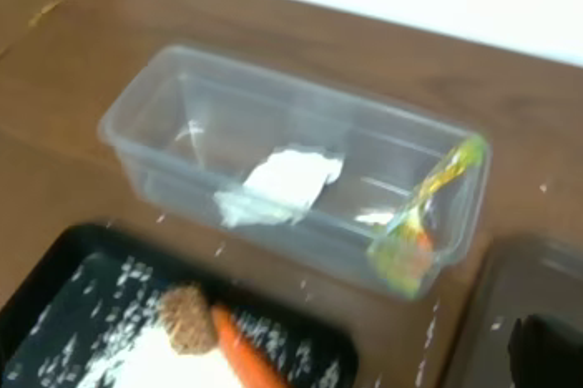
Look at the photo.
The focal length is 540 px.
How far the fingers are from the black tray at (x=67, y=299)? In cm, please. About 41.3 centimeters
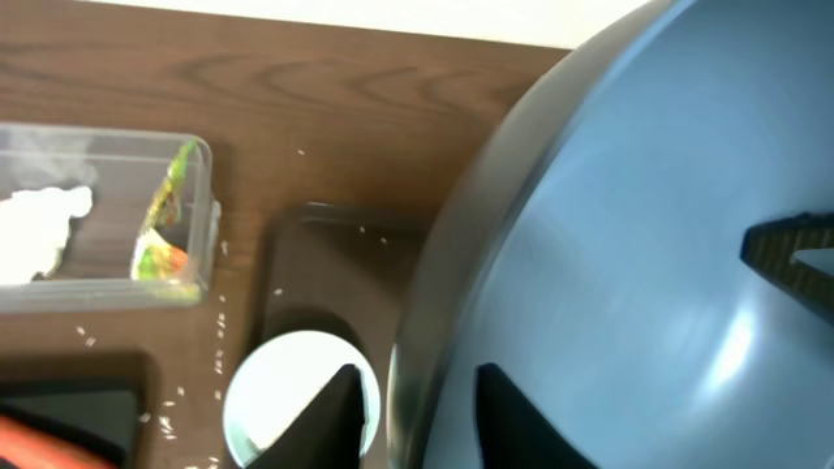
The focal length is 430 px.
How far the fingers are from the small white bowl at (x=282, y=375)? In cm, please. About 31.3 centimeters
